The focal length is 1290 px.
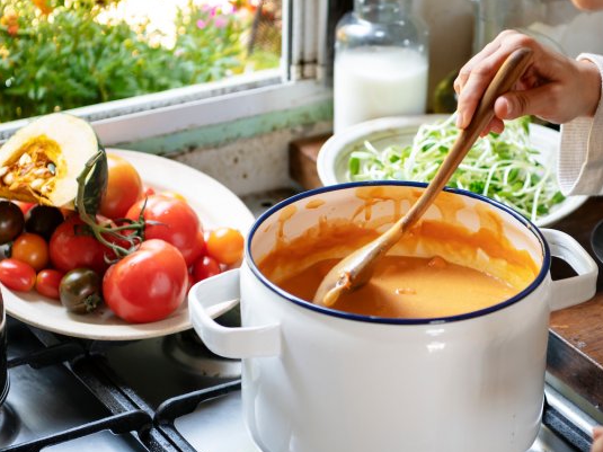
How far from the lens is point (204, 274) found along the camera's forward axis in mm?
1263

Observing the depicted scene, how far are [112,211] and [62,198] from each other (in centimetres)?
7

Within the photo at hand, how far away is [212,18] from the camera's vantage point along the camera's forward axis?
61.9 inches

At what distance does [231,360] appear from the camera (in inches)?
48.3

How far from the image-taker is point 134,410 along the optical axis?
1062 mm

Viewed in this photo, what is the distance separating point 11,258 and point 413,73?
506mm

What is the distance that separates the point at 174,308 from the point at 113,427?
0.53ft

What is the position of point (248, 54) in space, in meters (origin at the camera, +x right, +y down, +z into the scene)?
(-0.06, -0.21, 1.58)

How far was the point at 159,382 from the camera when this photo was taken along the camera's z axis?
1188mm

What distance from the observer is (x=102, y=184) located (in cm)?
122

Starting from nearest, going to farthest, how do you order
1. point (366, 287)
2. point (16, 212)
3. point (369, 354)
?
point (369, 354)
point (366, 287)
point (16, 212)

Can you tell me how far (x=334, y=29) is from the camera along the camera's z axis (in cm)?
149

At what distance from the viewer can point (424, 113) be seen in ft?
5.01

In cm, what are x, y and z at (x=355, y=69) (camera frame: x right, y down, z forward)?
(6, -18, 144)

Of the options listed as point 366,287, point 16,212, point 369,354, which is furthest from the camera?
point 16,212

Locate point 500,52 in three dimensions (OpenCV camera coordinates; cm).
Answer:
(16, -14, 102)

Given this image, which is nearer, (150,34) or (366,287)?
(366,287)

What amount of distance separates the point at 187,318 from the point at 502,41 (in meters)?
0.38

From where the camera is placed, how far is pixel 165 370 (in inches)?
47.5

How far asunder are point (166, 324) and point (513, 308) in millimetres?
412

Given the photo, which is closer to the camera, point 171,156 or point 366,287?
point 366,287

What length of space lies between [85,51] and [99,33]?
32 millimetres
